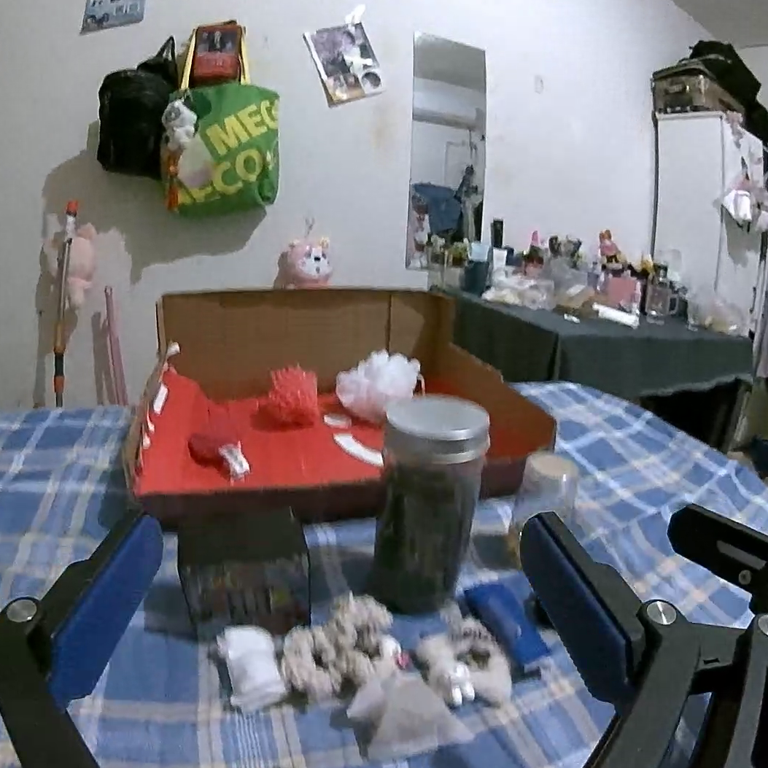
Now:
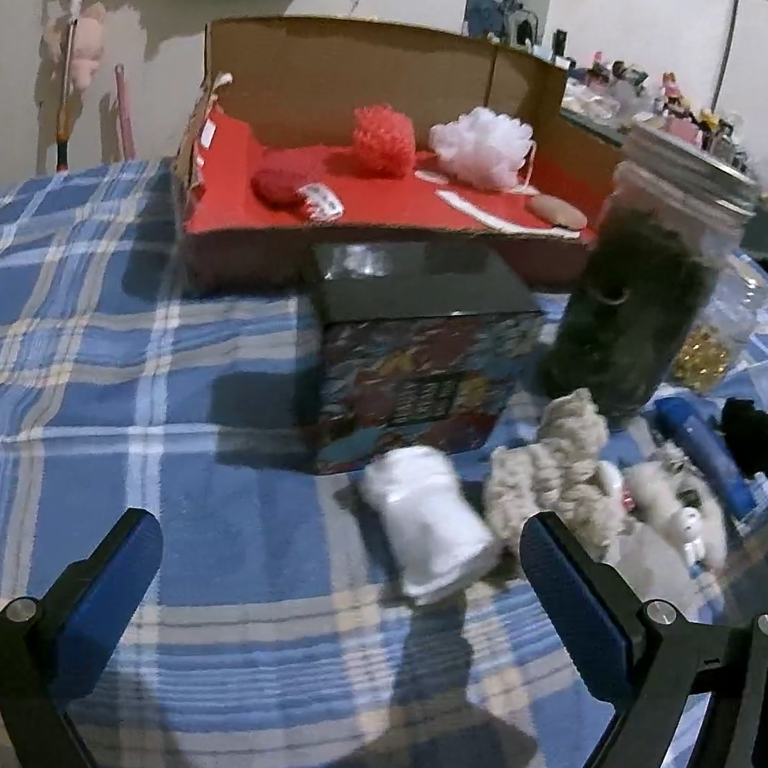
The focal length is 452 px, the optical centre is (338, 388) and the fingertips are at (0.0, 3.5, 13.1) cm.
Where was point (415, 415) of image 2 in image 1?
[247, 610]
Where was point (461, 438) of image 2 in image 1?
[286, 622]
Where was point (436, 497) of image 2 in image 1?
[253, 656]
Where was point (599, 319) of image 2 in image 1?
[393, 542]
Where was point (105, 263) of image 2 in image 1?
[87, 501]
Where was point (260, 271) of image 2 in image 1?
[183, 517]
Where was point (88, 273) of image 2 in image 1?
[76, 506]
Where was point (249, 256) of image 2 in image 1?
[175, 507]
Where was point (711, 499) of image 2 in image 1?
[499, 656]
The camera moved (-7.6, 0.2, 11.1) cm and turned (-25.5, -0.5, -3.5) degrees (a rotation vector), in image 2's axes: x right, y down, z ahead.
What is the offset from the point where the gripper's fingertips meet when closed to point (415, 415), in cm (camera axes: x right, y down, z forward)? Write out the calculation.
In image 1: (247, 610)
Lens distortion: too large to triangulate
Depth by eye ~ 14.2 cm
Right of the camera = (x - centre x) * depth / focal length = (415 - 338) * 14.2 / 452 = 2.4 cm
Down from the camera = (y - centre y) * depth / focal length = (415 - 388) * 14.2 / 452 = 0.8 cm
From the fingertips = (right, down, depth) - fingertips = (2.4, 0.8, 14.2) - (0.0, 3.5, 13.1) = (2.4, -2.7, 1.1) cm
Between the fingers? no
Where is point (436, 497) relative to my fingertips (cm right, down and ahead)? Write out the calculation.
In image 1: (253, 656)
Lens distortion: too large to triangulate
Depth by eye ~ 12.6 cm
Right of the camera ~ 2.8 cm
Down from the camera ~ 3.2 cm
From the fingertips = (right, down, depth) - fingertips = (2.8, 3.2, 12.6) - (0.0, 3.5, 13.1) = (2.8, -0.3, -0.5) cm
Between the fingers? maybe
